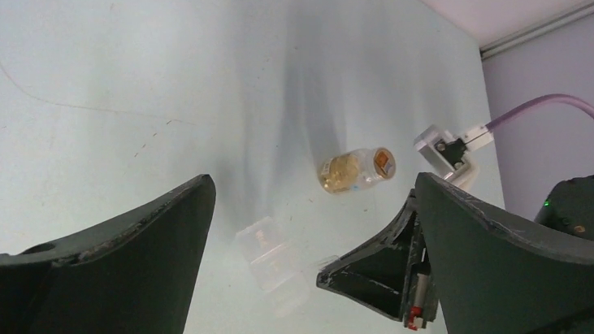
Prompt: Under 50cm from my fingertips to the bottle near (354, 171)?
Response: Yes.

